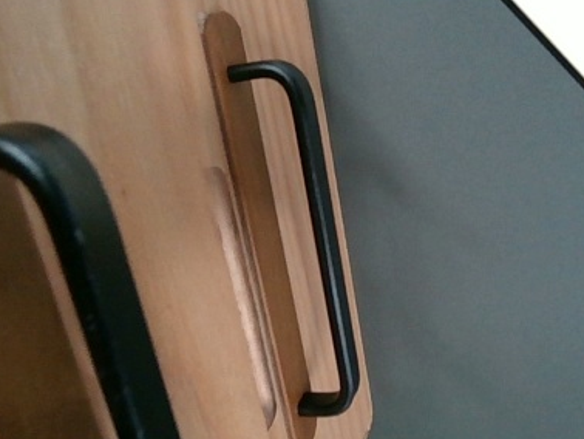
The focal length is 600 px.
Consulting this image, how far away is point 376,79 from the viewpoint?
14.21 inches

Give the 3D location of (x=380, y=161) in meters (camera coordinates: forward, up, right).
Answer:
(0.375, 0.036, 0.056)

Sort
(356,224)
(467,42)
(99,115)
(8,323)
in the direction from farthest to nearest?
(356,224)
(467,42)
(99,115)
(8,323)

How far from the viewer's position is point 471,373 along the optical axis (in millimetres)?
396

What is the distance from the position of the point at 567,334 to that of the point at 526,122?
137mm

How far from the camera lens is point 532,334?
373 millimetres

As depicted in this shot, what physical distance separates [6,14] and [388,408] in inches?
14.46

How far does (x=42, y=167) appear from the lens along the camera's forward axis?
110 mm

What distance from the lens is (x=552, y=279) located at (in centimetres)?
35.8

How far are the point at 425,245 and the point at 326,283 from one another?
0.462ft

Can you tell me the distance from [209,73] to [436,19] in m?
0.16

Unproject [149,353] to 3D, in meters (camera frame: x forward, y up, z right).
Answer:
(0.127, -0.029, -0.030)

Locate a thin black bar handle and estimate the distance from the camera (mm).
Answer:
[108, 331], 117 mm

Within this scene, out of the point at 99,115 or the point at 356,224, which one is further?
the point at 356,224

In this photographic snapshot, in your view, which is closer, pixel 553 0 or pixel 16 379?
pixel 16 379

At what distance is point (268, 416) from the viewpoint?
26.4 centimetres

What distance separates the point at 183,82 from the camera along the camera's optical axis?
0.718 ft

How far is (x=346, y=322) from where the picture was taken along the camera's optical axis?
0.27 meters
